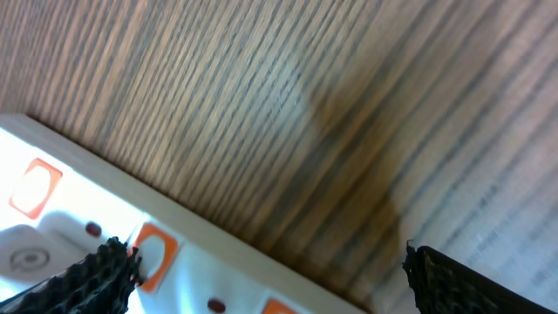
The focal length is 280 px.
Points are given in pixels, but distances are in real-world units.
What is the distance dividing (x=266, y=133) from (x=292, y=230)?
41 millimetres

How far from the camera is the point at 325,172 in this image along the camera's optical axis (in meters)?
0.109

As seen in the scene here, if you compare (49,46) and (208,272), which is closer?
(208,272)

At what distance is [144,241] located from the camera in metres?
0.107

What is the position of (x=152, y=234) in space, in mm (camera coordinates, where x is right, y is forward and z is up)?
(-47, 107, -30)

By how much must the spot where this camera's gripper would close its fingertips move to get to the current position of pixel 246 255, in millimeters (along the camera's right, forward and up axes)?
(-12, 18, -5)

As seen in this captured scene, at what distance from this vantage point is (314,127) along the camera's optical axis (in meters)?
0.108

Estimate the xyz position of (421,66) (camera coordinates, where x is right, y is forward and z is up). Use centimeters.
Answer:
(5.0, 9.6, 3.0)

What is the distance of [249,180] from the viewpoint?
0.117 meters

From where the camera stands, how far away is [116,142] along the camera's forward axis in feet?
0.418

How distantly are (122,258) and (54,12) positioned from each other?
4.46 inches

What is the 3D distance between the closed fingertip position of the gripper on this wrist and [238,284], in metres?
0.020

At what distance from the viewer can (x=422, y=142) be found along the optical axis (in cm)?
10.0

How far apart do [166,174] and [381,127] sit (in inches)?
3.60

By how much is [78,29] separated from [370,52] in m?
0.123

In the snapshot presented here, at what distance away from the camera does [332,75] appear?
0.103m

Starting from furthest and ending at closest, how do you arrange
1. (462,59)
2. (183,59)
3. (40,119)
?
(40,119)
(183,59)
(462,59)

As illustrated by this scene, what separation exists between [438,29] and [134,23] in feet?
0.378

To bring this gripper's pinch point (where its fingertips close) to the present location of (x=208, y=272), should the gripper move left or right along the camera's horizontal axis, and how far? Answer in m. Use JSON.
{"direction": "left", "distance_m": 0.025}

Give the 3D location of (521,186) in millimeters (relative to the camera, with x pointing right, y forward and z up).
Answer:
(84, 96, -10)

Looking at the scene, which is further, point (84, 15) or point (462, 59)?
point (84, 15)

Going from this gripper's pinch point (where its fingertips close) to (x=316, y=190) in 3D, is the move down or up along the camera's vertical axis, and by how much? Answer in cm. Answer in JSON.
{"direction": "up", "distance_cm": 2.1}

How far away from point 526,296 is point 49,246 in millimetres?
167

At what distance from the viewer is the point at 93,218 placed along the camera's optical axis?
0.355 feet

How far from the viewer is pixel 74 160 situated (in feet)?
0.387

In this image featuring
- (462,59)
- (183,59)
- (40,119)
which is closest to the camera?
(462,59)
